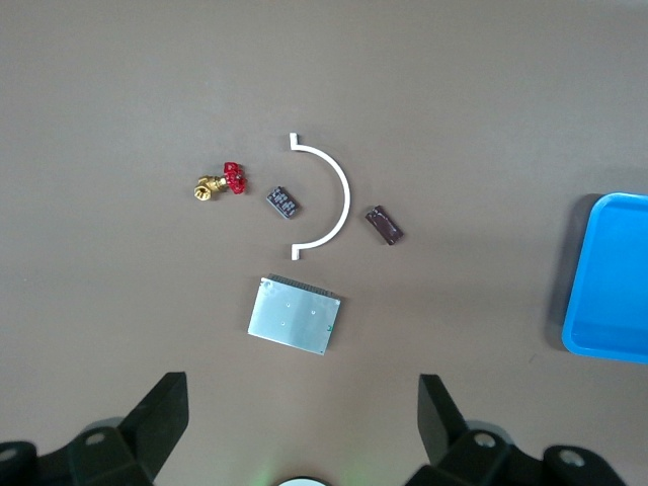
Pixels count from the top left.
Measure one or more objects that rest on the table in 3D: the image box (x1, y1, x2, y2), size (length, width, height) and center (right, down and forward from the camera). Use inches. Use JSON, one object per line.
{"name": "brass valve", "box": [194, 162, 246, 201], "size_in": [3.1, 1.9, 1.8], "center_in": [-6.4, -3.7, 24.2]}
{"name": "black electronic component", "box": [366, 206, 404, 246], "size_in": [2.5, 1.1, 0.6], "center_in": [3.8, -1.1, 24.7]}

